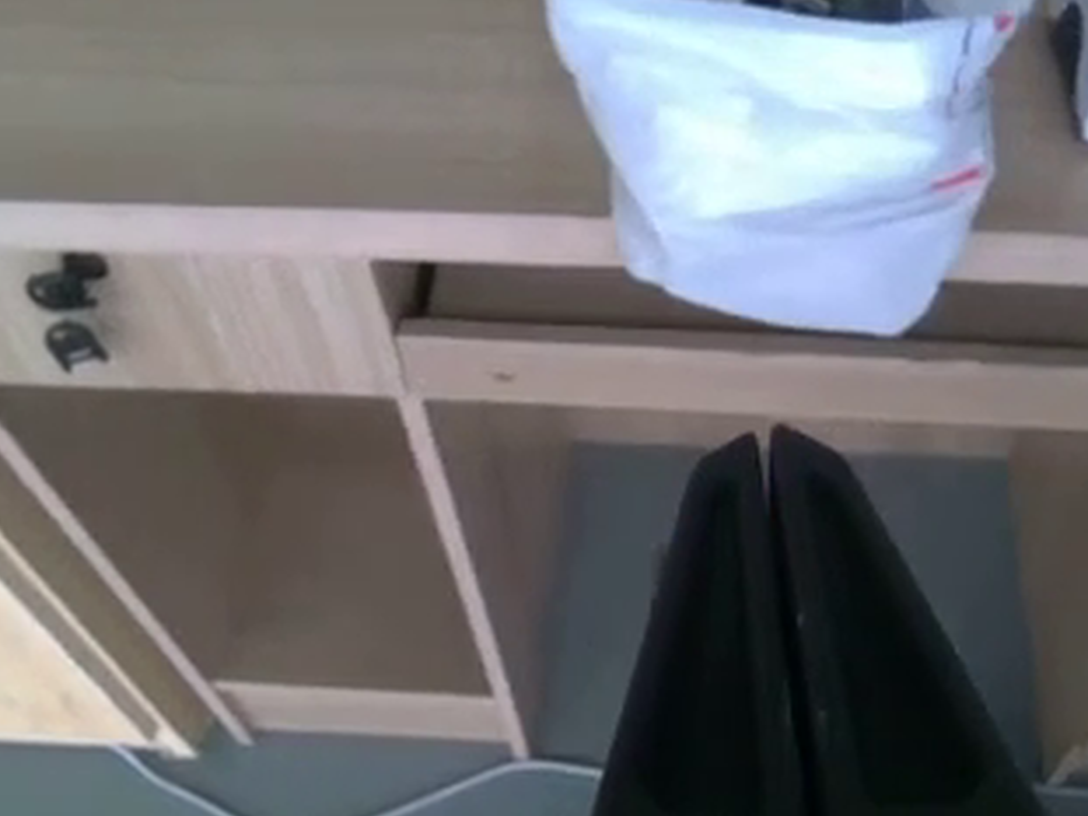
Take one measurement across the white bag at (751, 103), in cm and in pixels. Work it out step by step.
Real span ≈ 16.1 cm
Endpoints: (585, 103), (988, 103)
Span in pixels = 988 − 585 = 403 px
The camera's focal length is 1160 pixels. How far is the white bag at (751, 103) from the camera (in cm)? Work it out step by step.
Depth = focal length × real span / span in pixels = 1160 × 16.1 / 403 = 46.3 cm
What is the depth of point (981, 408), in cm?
63.3
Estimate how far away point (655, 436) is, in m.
1.363
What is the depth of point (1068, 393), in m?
0.619
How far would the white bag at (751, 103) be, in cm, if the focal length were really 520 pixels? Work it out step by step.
Depth = focal length × real span / span in pixels = 520 × 16.1 / 403 = 20.8 cm
